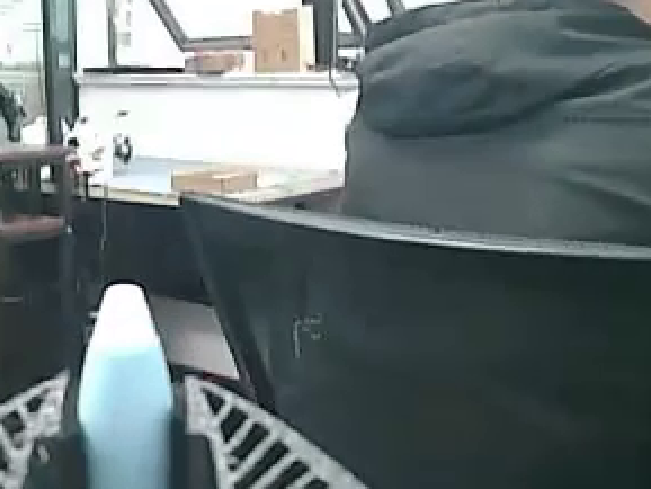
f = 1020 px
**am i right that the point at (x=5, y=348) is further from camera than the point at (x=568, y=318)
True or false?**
true

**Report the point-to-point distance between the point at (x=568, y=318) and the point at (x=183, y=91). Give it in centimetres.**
198

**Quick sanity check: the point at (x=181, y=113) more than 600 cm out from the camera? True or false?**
false

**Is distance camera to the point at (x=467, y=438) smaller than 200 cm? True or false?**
true

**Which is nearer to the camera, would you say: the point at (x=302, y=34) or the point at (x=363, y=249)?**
point at (x=363, y=249)

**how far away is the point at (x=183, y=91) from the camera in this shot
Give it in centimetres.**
252

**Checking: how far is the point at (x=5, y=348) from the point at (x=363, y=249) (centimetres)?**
160

